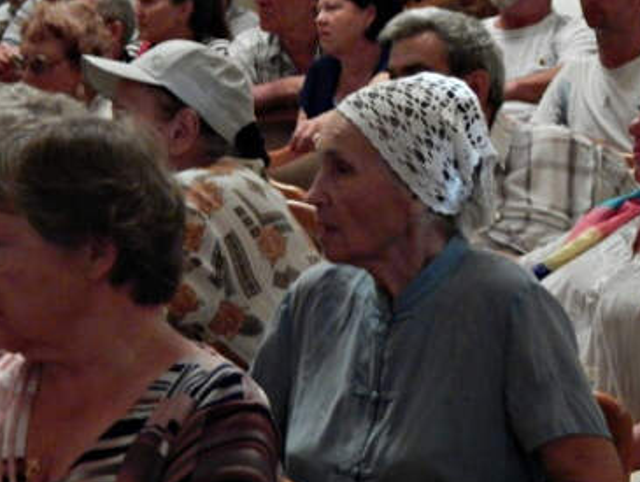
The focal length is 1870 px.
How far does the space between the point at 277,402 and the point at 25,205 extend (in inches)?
28.7

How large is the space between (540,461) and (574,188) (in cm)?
182

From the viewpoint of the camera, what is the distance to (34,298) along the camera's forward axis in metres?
2.03

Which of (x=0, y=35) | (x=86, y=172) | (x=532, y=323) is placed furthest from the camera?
(x=0, y=35)

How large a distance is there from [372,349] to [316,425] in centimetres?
13

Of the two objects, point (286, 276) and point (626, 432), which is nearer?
point (626, 432)

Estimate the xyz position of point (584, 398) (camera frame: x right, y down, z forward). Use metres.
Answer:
(0.34, 0.21, 2.43)

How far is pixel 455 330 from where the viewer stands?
8.17ft

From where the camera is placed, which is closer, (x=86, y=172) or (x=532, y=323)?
(x=86, y=172)

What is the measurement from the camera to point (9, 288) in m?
2.04

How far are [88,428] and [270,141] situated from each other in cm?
438

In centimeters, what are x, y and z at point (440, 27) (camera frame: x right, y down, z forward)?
(27, -47, 412)

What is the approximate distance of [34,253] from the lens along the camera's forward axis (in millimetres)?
2031

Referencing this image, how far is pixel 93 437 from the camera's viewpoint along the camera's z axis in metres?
2.00

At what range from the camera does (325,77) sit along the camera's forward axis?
5.74 m

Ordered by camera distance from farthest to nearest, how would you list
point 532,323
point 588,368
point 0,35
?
point 0,35
point 588,368
point 532,323

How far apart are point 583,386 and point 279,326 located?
1.51 feet

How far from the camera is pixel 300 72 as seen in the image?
6.58 m

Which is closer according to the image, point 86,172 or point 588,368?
point 86,172

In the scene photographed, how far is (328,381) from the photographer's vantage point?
258 centimetres

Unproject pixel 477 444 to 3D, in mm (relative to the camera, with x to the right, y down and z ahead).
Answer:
(207, 267, 2456)

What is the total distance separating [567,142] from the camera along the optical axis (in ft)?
13.9

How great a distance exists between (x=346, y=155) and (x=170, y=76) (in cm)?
85
